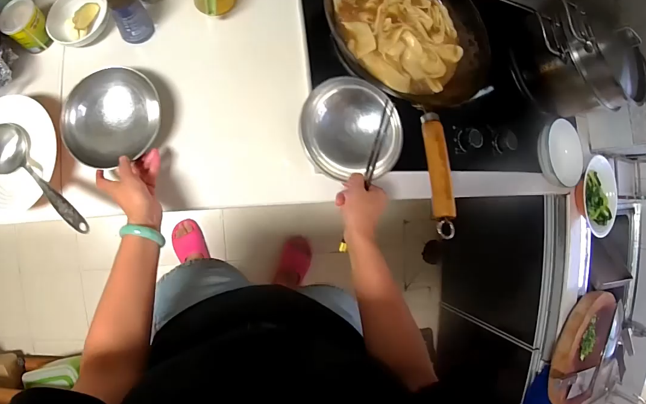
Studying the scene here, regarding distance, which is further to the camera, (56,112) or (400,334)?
(56,112)

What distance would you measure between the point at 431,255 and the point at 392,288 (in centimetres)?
125.9

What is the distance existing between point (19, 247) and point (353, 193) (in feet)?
4.415

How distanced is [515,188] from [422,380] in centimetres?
83.3

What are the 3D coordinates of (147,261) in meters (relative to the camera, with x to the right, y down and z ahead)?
(-0.224, 0.075, 0.432)

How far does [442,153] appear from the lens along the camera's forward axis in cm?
51.0

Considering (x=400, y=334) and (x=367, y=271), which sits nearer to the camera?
(x=400, y=334)

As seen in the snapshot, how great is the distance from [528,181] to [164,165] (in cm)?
99.2

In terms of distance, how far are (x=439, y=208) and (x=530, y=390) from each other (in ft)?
2.952

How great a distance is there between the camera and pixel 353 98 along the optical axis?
0.568 meters

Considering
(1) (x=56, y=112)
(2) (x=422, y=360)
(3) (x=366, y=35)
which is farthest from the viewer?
(3) (x=366, y=35)

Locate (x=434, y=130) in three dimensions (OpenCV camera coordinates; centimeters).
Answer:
(16.6, -10.4, 52.1)

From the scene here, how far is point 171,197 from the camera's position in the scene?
585mm

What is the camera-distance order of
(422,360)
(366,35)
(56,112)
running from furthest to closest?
(366,35) → (56,112) → (422,360)

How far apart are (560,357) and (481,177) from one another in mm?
603

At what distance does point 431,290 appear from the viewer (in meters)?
1.640

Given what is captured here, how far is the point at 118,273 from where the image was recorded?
1.314 feet

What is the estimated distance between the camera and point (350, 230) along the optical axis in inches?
20.64

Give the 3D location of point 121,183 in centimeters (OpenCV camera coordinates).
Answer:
(-28.7, -3.1, 47.6)

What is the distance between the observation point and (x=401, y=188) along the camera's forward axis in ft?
2.307

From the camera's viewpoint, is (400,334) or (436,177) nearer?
(400,334)

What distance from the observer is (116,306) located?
372 millimetres

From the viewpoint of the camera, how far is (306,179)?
0.738 meters
